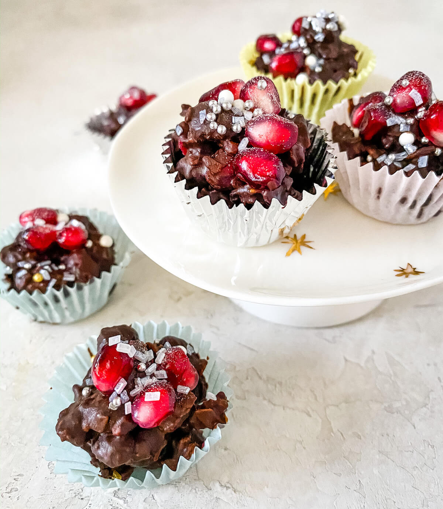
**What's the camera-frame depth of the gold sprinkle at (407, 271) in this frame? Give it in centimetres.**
about 15.9 cm

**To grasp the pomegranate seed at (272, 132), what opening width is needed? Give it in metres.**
about 0.008 m

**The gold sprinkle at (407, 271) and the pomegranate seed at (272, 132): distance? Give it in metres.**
about 0.044 m

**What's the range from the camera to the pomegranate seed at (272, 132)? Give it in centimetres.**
about 14.9 cm

